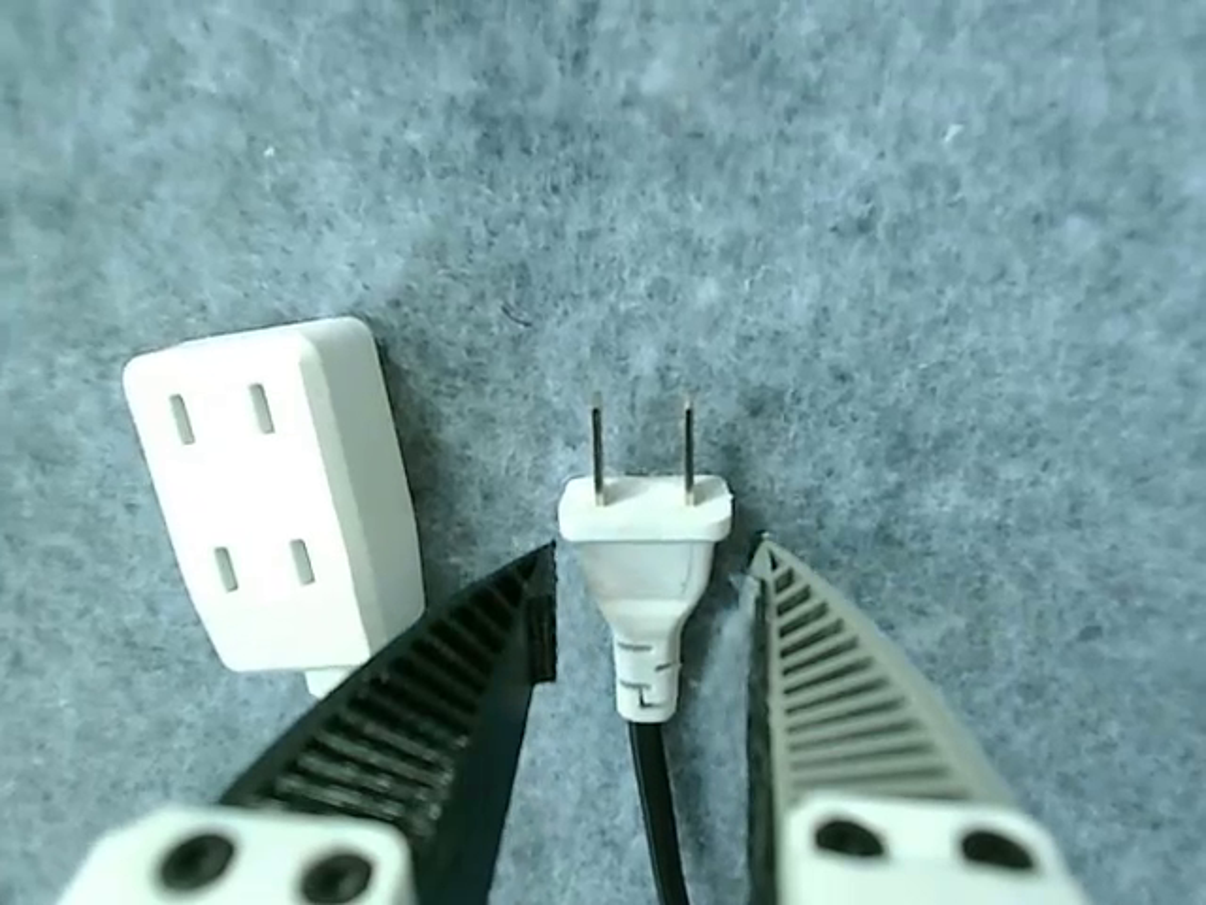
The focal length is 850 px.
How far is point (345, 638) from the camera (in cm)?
11.9
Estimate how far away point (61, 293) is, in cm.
13.2
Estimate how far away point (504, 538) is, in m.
0.13
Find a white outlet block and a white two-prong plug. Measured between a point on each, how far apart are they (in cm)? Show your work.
White outlet block: at (272, 493), depth: about 11.4 cm
White two-prong plug: at (647, 519), depth: about 11.9 cm
Difference in the image plane: about 5.1 cm
Depth difference = 11.9 - 11.4 = 0.5 cm
Straight-line distance = sqrt(difference in the image plane^2 + depth difference^2) = sqrt(5.1^2 + 0.5^2) = 5.1 cm
